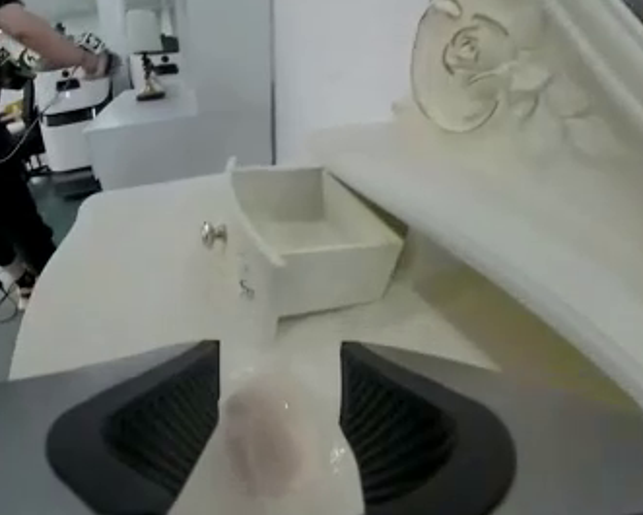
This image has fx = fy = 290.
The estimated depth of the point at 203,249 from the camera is 27 cm.
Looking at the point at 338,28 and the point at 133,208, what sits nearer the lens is the point at 133,208.
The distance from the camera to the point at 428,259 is 24 cm.
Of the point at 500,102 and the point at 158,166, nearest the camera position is the point at 500,102.
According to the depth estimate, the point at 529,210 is 21 cm from the camera.
